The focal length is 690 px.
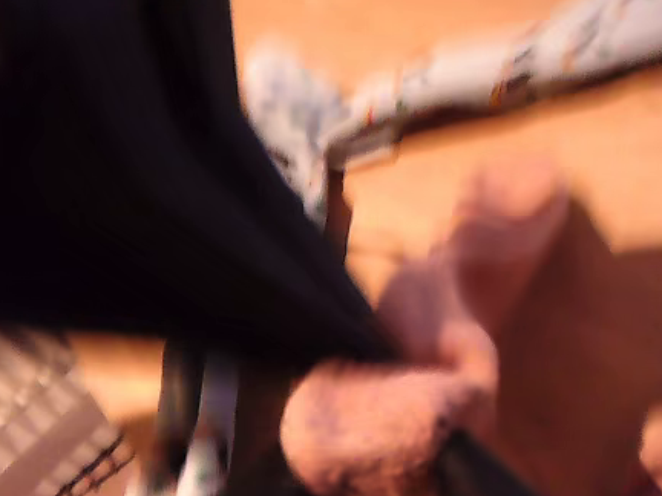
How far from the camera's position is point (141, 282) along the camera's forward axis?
11.6 centimetres

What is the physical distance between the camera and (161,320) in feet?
0.398

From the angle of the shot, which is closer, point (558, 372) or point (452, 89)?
point (558, 372)

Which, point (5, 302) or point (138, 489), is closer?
point (5, 302)

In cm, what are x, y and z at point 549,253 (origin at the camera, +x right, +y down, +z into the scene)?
(9.7, 0.2, 30.3)

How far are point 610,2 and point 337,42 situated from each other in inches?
7.22

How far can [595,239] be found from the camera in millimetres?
299

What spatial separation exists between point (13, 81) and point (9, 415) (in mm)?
1203

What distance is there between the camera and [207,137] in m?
0.127

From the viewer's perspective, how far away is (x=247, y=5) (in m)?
0.567

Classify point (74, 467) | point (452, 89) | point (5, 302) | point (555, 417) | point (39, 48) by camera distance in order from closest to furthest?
point (39, 48), point (5, 302), point (555, 417), point (452, 89), point (74, 467)

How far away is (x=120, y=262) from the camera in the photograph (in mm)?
113

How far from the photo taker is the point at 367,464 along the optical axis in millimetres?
106

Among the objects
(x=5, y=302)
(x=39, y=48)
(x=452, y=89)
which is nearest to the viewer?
(x=39, y=48)

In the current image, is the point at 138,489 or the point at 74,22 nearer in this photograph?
the point at 74,22

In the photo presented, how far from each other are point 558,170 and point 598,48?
64 mm

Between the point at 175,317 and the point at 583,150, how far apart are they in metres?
0.266

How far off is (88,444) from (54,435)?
84 millimetres

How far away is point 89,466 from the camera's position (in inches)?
52.17

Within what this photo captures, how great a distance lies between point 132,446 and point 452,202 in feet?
0.633

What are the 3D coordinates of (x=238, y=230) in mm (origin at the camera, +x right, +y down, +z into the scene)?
(-15, -3, 112)

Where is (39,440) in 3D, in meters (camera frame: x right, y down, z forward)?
(-0.505, 0.334, 1.216)

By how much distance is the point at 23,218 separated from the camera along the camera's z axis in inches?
4.23
